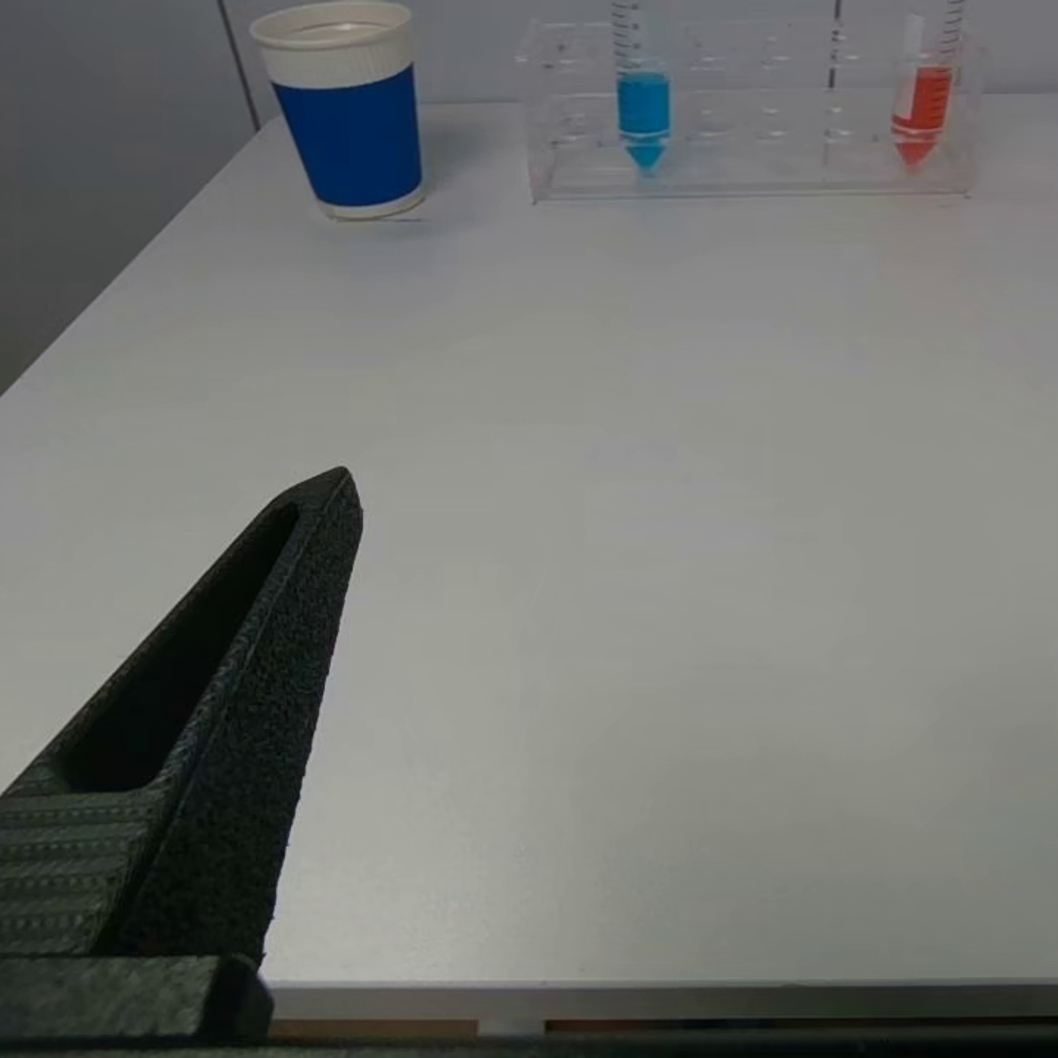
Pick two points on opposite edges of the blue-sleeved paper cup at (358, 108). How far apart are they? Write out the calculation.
True size ≈ 6.3 cm
Edges: (286, 114), (415, 104)
Apparent size = sqrt((415 - 286)^2 + (114 - 104)^2) = 129 px
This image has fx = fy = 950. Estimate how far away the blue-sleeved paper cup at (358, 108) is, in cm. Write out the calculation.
Distance from the camera = focal length * true size / apparent size = 950 * 6.3 / 129 = 46.4 cm
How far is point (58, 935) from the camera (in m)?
0.062
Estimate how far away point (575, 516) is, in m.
0.321
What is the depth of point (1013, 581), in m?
0.292
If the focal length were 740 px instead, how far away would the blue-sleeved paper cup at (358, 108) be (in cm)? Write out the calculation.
Distance from the camera = focal length * true size / apparent size = 740 * 6.3 / 129 = 36.1 cm
